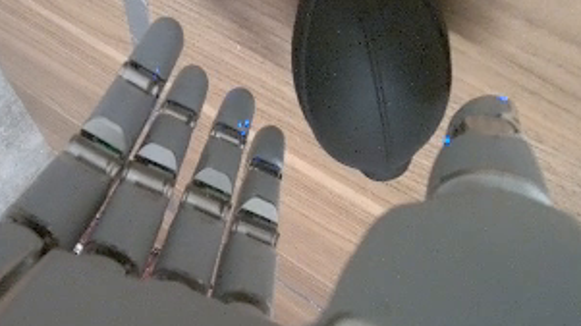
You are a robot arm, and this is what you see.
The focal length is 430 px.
Can you tell how far the point at [454, 45] is from the camera?
A. 0.174m
B. 0.286m
A.
I'd like the distance from the camera to the point at [89, 43].
A. 0.163m
B. 0.296m
B.
Report the depth value at the point at [342, 203].
A. 0.299m
B. 0.146m
C. 0.071m
A.
Could you figure out which of the point at [222, 93] and the point at [6, 184] is farther away?
A. the point at [6, 184]
B. the point at [222, 93]
A.
Need depth of the point at [562, 170] from the camera.
A. 0.196m
B. 0.359m
C. 0.107m
A.
What's the range from the camera to the point at [280, 85]?
A. 0.235m
B. 0.111m
A.
Any idea how far the point at [222, 93] is from the point at [89, 43]?
A. 0.116m
B. 0.066m
A.
